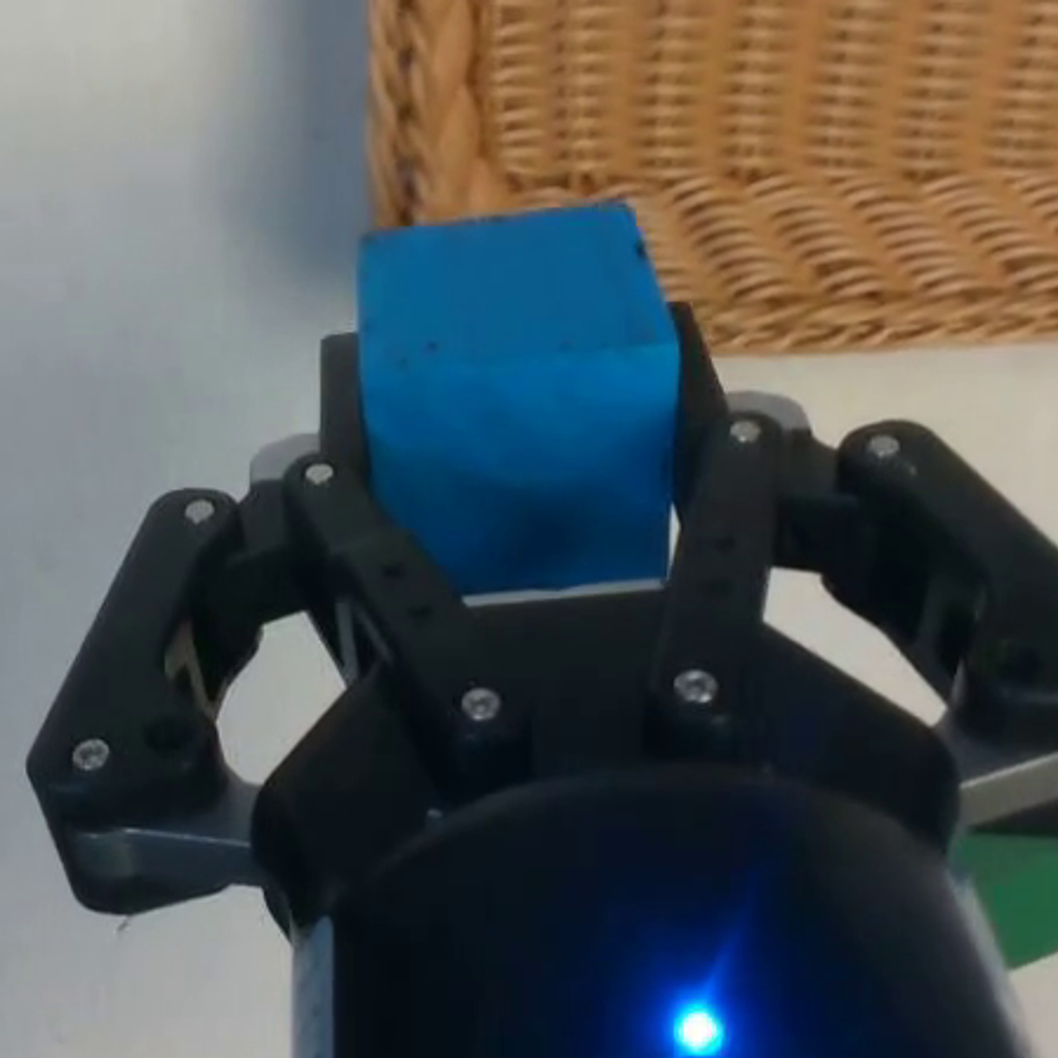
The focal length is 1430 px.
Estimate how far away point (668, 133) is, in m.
0.39
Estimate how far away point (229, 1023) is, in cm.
57.5
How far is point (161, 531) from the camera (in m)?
0.18
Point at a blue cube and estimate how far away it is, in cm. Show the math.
Pixel: (519, 387)
Opposite edges: (364, 418), (678, 388)
Span in the image = sqrt((678 - 364)**2 + (418 - 388)**2) = 315 px
Real span ~ 4.1 cm
Depth = focal length * real span / span in the image = 1430 * 4.1 / 315 = 18.6 cm
